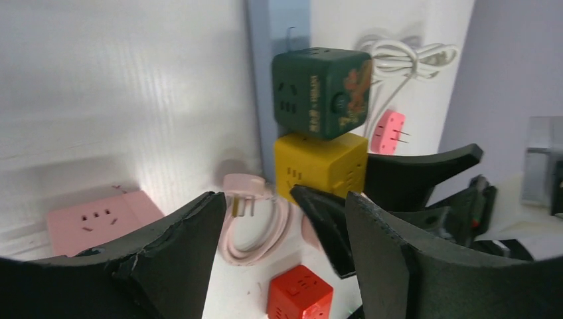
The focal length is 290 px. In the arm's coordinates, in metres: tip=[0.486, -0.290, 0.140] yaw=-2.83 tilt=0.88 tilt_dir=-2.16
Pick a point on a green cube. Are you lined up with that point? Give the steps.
Green cube: pixel (321, 81)
Where the gripper would land if lowered straight down: (181, 139)
Offset right in the picture: about 0.065 m
Offset up in the picture: about 0.047 m
Picture right, in the arm's axes = (cos(yaw), sin(yaw)) = (cos(-2.83), sin(-2.83)) = (-0.952, -0.307)
Picture up, in the arm's axes = (-sin(yaw), cos(yaw)) = (0.307, -0.952)
Move = offset right * picture right + offset up * picture up = 0.065 * (-0.952, -0.307) + 0.047 * (0.307, -0.952) = (-0.047, -0.065) m
Target = tip + move = (0.486, -0.290) + (-0.047, -0.065) = (0.439, -0.355) m
Length of the move = sqrt((-0.047)^2 + (-0.065)^2) = 0.080 m
Lined up (within 0.02 m)? 0.080 >= 0.02, so no
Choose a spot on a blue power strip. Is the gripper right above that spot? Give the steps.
Blue power strip: pixel (280, 16)
Where the gripper would land if lowered straight down: (181, 139)
Offset right in the picture: about 0.077 m
Offset up in the picture: about 0.089 m
Picture right, in the arm's axes = (cos(yaw), sin(yaw)) = (cos(-2.83), sin(-2.83)) = (-0.952, -0.307)
Picture up, in the arm's axes = (-sin(yaw), cos(yaw)) = (0.307, -0.952)
Move = offset right * picture right + offset up * picture up = 0.077 * (-0.952, -0.307) + 0.089 * (0.307, -0.952) = (-0.046, -0.108) m
Target = tip + move = (0.486, -0.290) + (-0.046, -0.108) = (0.440, -0.398) m
Length of the move = sqrt((-0.046)^2 + (-0.108)^2) = 0.117 m
Lined up (within 0.02 m)? 0.117 >= 0.02, so no
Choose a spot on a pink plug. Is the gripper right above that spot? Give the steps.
Pink plug: pixel (386, 137)
Where the gripper would land if lowered straight down: (181, 139)
Offset right in the picture: about 0.286 m
Offset up in the picture: about -0.057 m
Picture right, in the arm's axes = (cos(yaw), sin(yaw)) = (cos(-2.83), sin(-2.83)) = (-0.952, -0.307)
Picture up, in the arm's axes = (-sin(yaw), cos(yaw)) = (0.307, -0.952)
Move = offset right * picture right + offset up * picture up = 0.286 * (-0.952, -0.307) + (-0.057) * (0.307, -0.952) = (-0.290, -0.034) m
Target = tip + move = (0.486, -0.290) + (-0.290, -0.034) = (0.196, -0.324) m
Length of the move = sqrt((-0.290)^2 + (-0.034)^2) = 0.292 m
Lined up (within 0.02 m)? 0.292 >= 0.02, so no
